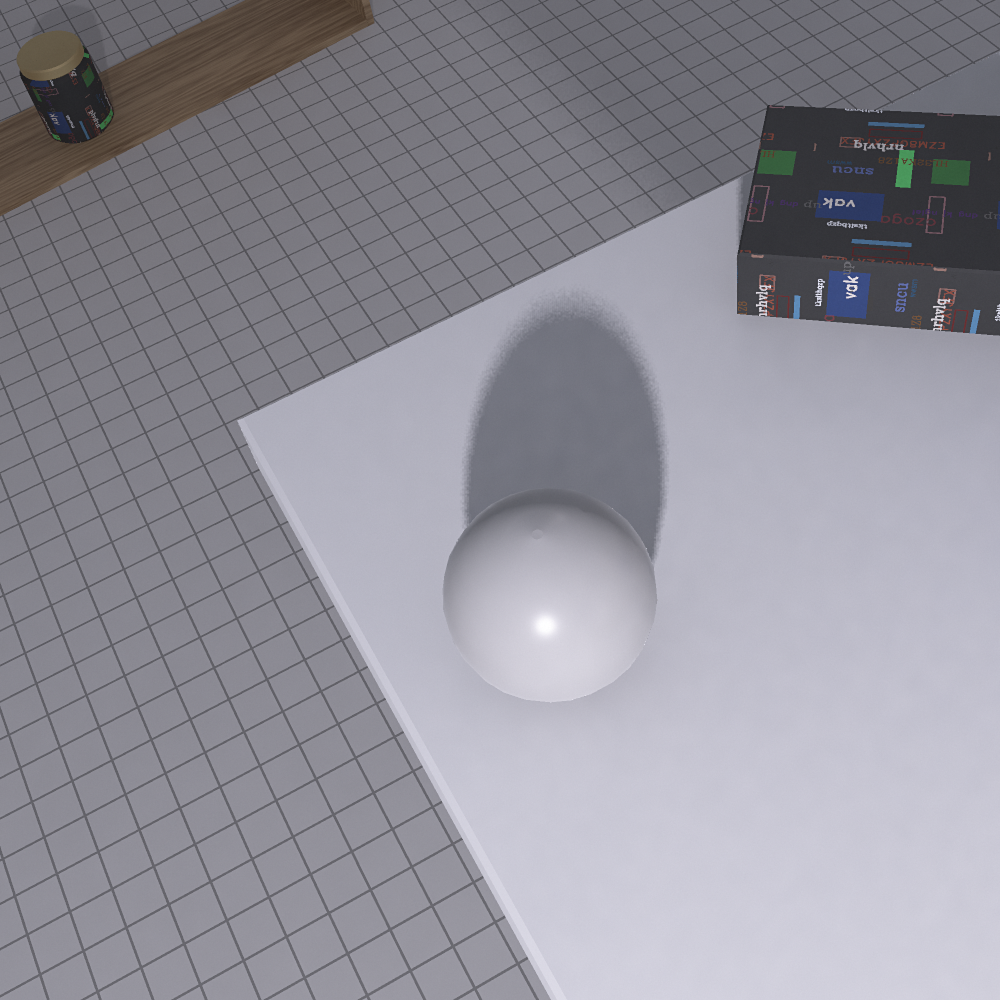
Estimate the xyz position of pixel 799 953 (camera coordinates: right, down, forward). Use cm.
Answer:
(7.2, 10.9, 34.2)

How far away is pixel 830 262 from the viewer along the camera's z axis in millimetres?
434

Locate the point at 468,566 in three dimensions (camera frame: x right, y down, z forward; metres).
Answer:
(-0.008, 0.017, 0.360)

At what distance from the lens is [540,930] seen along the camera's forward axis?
0.354 meters

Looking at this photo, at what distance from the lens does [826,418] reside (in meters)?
0.434

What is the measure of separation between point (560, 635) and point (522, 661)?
0.041ft

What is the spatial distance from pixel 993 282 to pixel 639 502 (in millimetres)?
125

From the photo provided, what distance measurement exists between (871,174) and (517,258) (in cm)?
113.6

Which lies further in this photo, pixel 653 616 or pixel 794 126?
pixel 794 126

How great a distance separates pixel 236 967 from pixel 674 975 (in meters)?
0.884

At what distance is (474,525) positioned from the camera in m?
0.368

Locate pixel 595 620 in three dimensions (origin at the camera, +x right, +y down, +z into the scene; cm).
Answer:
(2.4, 3.0, 35.1)

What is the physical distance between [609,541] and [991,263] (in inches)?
6.25

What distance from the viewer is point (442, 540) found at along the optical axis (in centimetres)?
42.7

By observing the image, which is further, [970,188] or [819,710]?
[970,188]

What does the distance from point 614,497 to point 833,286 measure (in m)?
0.097

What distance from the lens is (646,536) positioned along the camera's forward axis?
0.418 metres

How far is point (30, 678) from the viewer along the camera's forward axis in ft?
4.385

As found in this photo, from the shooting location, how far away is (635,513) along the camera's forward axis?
42.3cm

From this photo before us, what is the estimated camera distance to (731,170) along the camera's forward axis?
1608 millimetres
